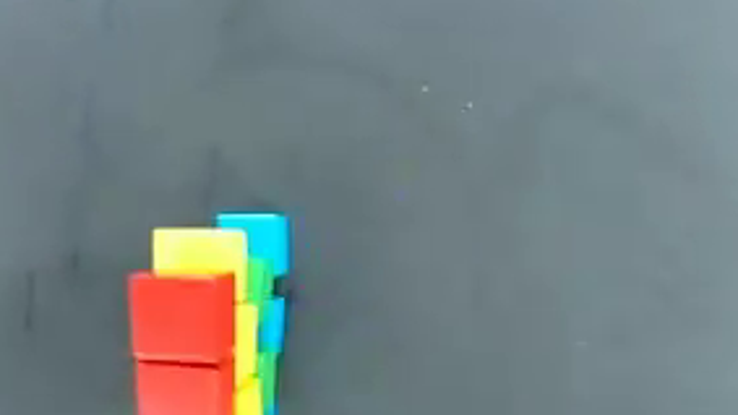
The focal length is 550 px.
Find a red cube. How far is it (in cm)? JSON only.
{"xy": [186, 400], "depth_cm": 18.3}
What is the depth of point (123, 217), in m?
0.299
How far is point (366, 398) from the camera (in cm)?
29.6
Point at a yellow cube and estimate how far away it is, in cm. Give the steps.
Pixel: (186, 254)
Endpoints: (151, 261), (245, 265)
Apparent size = sqrt((245 - 151)^2 + (265 - 261)^2) = 94 px
True size ≈ 3.8 cm
Depth = focal length * true size / apparent size = 550 * 3.8 / 94 = 22.2 cm
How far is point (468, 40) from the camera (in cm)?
28.0
